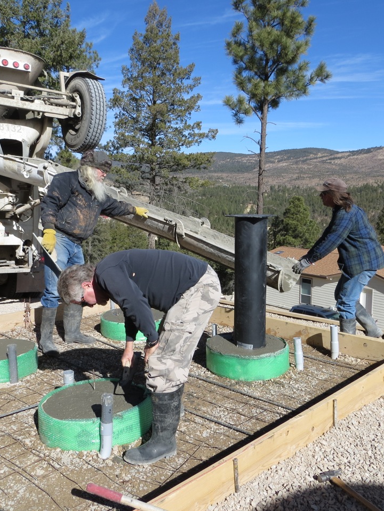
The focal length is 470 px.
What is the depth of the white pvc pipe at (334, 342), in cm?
460.5
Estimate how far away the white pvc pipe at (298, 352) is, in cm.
428.9
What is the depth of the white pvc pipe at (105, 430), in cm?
275.8
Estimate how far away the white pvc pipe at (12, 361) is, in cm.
385.3
